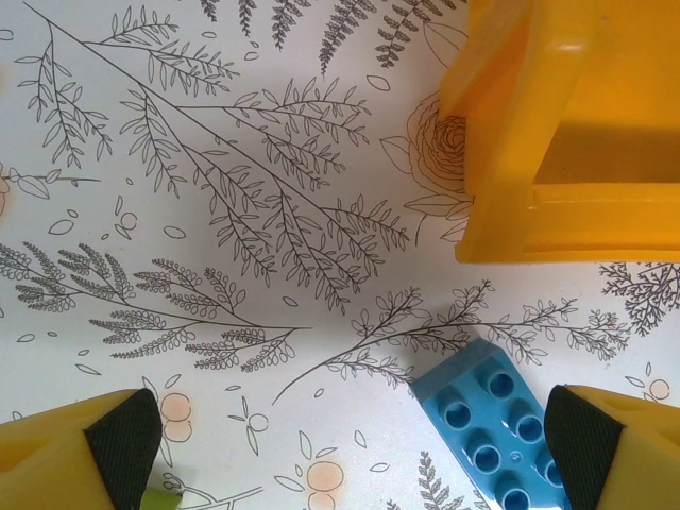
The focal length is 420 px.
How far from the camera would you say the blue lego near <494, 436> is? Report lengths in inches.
5.1 inches

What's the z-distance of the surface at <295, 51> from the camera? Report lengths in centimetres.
14.8 centimetres

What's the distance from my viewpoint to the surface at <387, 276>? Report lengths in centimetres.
14.8 centimetres

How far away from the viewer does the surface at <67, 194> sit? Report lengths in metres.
0.145 metres

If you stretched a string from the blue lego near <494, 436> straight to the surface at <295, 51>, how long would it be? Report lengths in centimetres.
14.6 centimetres

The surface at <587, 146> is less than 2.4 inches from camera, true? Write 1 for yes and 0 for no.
0

